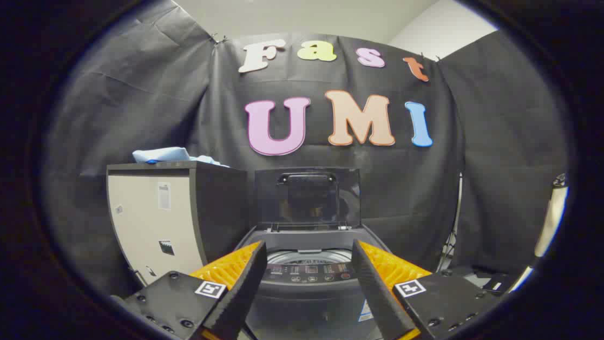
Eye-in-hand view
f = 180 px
From the lens, the grey top-loading washing machine at <309, 293> is about 238 mm away.
The estimated distance from pixel <215, 110> to pixel <244, 105> is 152 mm.
Pixel <340, 225> and the grey top-loading washing machine at <309, 293> sit about 308 mm from each other.
The front-to-back separation from pixel <253, 234> back to pixel <244, 105> is 279 mm.
